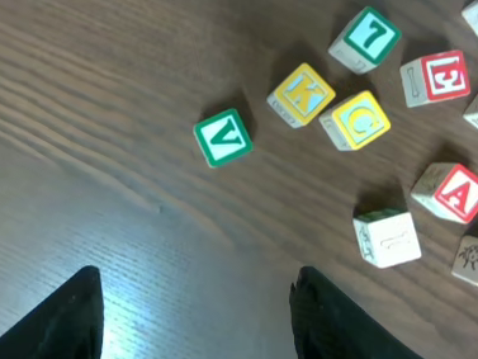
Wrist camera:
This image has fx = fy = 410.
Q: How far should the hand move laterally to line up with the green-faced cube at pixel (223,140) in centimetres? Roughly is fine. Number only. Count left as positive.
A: -2
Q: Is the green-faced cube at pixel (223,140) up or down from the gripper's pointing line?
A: down
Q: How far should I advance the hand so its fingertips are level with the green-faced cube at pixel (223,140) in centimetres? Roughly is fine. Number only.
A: 17
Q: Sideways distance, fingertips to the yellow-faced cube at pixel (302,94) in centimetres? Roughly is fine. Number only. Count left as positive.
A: -7
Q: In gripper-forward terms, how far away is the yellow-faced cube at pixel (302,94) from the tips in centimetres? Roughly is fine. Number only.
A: 18
